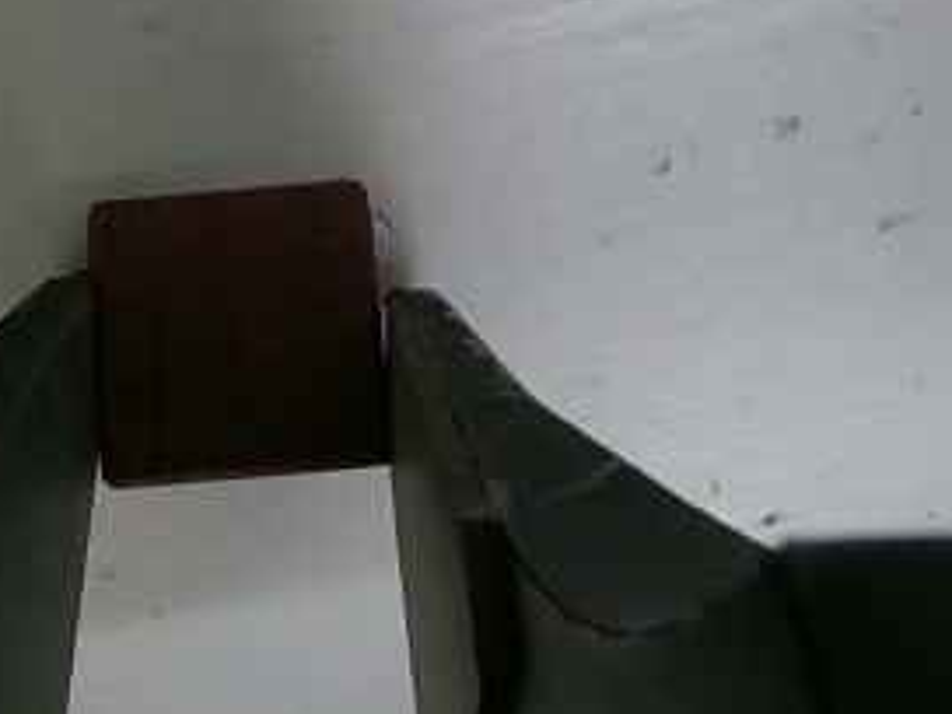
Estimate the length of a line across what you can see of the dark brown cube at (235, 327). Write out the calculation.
Real size ≈ 3.0 cm
Edges: (225, 194), (246, 473)
Apparent size = √((246 − 225)² + (473 − 194)²) = 280 px
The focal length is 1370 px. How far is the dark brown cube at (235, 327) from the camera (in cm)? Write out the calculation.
Distance = focal length × real size ÷ apparent size = 1370 × 3.0 ÷ 280 = 14.7 cm
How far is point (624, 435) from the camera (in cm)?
16.8
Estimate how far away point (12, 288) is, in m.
0.148
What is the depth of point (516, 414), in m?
0.103
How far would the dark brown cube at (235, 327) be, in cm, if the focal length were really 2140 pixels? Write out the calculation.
Distance = focal length × real size ÷ apparent size = 2140 × 3.0 ÷ 280 = 22.9 cm
